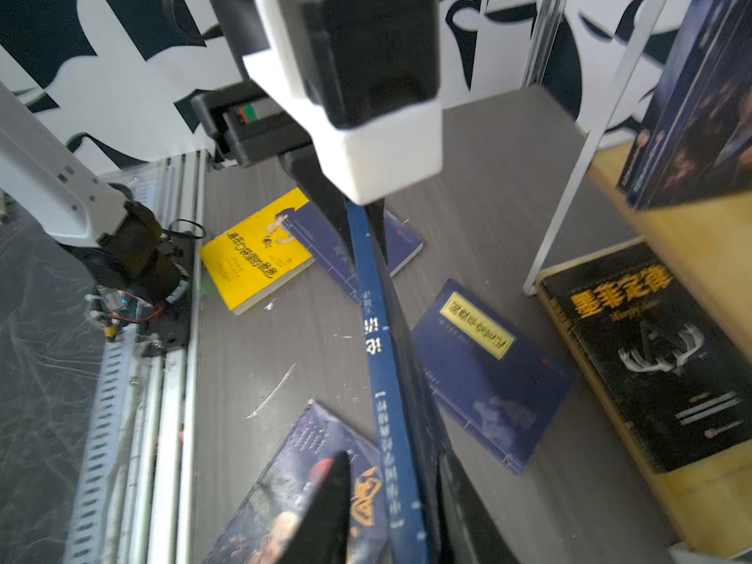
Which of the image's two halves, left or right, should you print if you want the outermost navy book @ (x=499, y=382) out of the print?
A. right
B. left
B.
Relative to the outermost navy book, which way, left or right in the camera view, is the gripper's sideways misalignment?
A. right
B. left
B.
